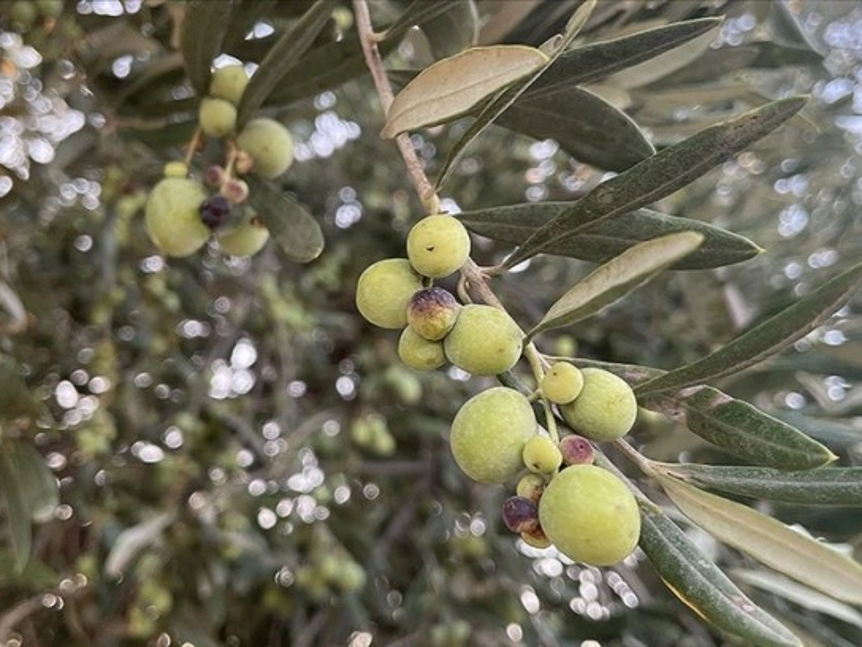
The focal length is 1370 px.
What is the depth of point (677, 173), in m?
0.23
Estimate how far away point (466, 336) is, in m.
0.22
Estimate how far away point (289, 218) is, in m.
0.30
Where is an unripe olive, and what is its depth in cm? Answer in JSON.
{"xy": [590, 516], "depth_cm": 20.4}
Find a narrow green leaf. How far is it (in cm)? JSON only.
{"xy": [661, 173], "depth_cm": 22.8}
